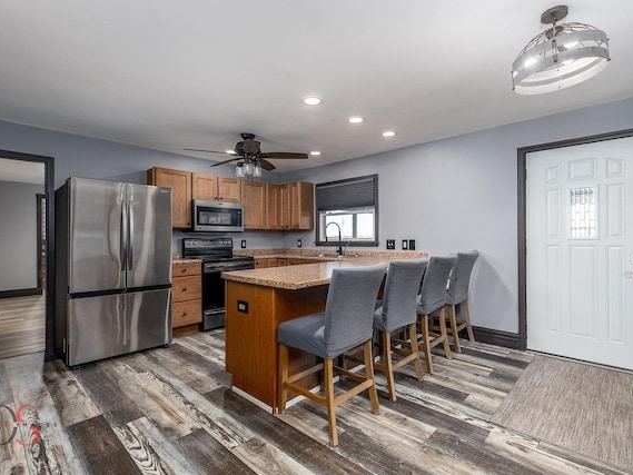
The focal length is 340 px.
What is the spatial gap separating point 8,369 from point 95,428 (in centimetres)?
171

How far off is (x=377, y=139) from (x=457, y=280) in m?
1.87

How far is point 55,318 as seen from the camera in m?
3.52

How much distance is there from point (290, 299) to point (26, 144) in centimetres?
327

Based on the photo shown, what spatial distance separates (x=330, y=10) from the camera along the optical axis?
173cm

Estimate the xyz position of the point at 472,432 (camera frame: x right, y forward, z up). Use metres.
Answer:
(0.93, 2.02, -1.16)

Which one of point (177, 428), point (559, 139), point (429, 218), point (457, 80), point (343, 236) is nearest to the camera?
point (177, 428)

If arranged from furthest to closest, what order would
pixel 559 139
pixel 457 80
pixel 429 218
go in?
1. pixel 429 218
2. pixel 559 139
3. pixel 457 80

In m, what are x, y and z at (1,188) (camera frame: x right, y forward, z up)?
(-6.02, 6.47, 0.94)

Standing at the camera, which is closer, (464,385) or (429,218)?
(464,385)

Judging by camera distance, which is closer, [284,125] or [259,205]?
[284,125]

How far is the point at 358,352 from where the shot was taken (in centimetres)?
294

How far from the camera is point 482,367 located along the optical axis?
3.01 metres

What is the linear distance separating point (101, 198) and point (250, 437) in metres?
2.58

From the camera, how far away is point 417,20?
1813mm

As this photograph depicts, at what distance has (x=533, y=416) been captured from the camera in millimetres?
2191

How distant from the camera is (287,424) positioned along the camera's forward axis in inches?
83.0

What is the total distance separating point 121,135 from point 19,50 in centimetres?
175

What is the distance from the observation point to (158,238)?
358 centimetres

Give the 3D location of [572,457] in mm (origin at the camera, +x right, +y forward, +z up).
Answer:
(1359, 1794, -1171)

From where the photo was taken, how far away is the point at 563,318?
3.28 meters

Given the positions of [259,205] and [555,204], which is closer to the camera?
[555,204]

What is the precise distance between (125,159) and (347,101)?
291 cm
